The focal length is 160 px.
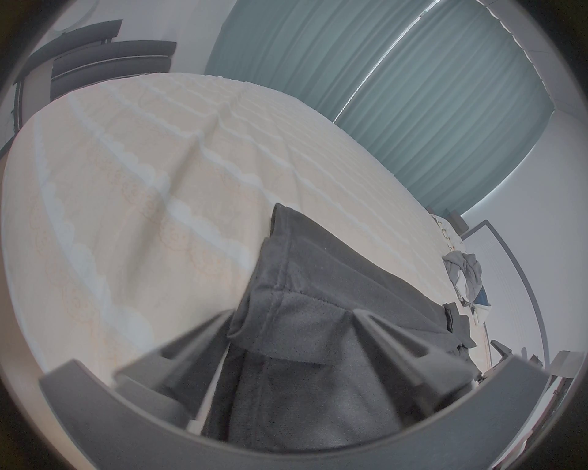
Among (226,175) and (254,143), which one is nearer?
(226,175)

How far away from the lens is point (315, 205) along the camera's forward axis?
0.642 feet

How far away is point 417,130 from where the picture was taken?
1020 millimetres

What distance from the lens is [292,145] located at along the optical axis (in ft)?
0.902

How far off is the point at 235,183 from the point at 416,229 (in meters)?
0.567

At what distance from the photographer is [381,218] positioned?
302mm

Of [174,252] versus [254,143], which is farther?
[254,143]

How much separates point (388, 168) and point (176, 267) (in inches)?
68.17

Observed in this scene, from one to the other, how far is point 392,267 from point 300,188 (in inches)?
7.10

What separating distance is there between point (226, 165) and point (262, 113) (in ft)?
0.905

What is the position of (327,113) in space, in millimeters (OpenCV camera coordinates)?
(312, -1113, 1222)

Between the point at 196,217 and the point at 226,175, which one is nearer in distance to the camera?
the point at 196,217

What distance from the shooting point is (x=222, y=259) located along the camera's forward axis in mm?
98

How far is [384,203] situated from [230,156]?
1.262 ft

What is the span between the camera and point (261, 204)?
14.6 cm

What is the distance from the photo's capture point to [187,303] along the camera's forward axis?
72 mm

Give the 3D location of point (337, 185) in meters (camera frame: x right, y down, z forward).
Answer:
(0.077, -0.087, 0.269)

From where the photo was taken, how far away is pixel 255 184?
6.14 inches

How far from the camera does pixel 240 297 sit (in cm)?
9.2

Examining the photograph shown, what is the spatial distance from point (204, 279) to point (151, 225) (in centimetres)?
5.0

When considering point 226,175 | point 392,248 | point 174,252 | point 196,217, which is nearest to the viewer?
point 174,252

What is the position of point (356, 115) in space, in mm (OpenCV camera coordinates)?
(561, -1064, 1149)

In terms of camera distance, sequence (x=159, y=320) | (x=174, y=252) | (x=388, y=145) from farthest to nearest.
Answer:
1. (x=388, y=145)
2. (x=174, y=252)
3. (x=159, y=320)
